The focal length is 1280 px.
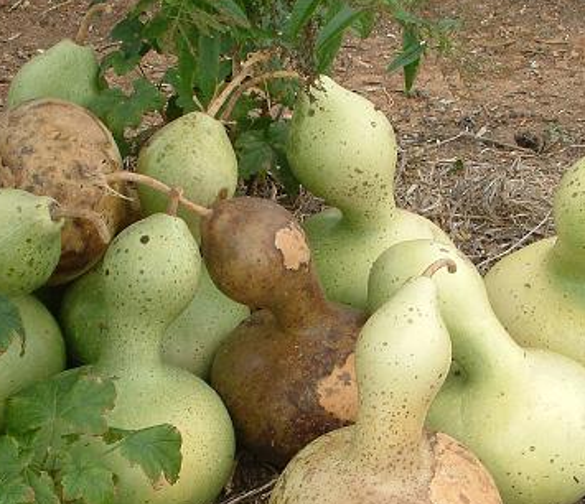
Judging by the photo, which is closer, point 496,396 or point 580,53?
point 496,396

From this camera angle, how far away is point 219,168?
276cm

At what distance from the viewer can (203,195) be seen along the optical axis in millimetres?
2748

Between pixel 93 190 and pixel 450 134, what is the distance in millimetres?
1905

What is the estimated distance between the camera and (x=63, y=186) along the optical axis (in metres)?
2.64

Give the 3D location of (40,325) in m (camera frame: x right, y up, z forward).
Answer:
(-0.54, -0.16, 2.70)

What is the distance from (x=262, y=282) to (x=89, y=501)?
2.03ft

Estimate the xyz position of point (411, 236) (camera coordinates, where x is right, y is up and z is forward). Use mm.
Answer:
(276, 36, 3006)

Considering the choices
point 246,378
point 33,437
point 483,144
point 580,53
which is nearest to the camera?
point 33,437

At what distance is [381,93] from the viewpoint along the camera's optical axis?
4.85 metres

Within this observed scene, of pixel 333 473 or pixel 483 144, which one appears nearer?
pixel 333 473

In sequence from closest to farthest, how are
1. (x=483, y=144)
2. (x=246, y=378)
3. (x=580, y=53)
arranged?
(x=246, y=378) → (x=483, y=144) → (x=580, y=53)

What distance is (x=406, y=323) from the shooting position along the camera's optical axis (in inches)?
89.4

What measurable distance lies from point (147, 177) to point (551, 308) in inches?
39.2

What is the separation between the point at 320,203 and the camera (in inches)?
142

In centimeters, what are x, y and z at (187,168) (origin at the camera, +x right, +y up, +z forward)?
(-23, 18, 274)

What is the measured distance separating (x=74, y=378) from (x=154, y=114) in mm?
2098

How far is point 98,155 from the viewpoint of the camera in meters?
2.69

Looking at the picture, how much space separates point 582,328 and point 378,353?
814 mm

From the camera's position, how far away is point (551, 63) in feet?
16.7

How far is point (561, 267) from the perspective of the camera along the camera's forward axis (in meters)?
2.95

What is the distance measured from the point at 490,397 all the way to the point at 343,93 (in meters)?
0.78
